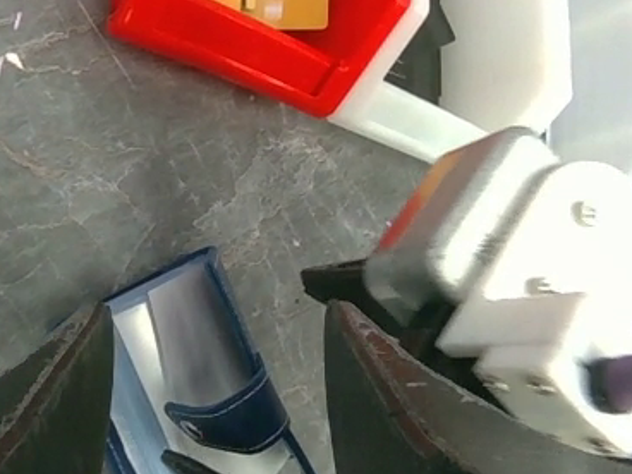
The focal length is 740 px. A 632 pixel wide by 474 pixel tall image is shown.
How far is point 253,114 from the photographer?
36.7 centimetres

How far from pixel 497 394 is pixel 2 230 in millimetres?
206

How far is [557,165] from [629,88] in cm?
40.2

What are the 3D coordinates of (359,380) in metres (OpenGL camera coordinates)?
(0.006, -0.021, -0.112)

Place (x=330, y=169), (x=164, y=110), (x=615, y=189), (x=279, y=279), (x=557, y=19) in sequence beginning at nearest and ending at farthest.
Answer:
(x=615, y=189) → (x=164, y=110) → (x=279, y=279) → (x=330, y=169) → (x=557, y=19)

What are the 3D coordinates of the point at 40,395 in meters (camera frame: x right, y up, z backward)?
(-0.037, -0.021, -0.095)

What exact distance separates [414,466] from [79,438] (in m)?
0.058

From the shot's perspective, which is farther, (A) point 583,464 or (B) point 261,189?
(B) point 261,189

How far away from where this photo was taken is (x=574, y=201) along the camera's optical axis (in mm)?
146

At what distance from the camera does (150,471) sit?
0.290 metres

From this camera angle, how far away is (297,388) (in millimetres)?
358

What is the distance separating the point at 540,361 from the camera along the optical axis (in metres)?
0.123

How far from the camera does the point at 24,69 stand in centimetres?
28.7

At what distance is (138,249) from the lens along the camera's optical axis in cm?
31.0

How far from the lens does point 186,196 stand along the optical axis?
33.1 cm

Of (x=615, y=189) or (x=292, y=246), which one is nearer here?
(x=615, y=189)

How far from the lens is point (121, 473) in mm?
282

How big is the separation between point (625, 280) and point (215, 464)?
7.88 inches

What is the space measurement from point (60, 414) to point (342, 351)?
0.049m

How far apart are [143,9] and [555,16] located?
9.75 inches

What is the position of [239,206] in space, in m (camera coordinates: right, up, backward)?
(-0.037, 0.014, -0.352)

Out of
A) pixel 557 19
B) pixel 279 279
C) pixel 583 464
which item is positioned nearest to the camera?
pixel 583 464

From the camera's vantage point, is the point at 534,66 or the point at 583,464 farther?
the point at 534,66
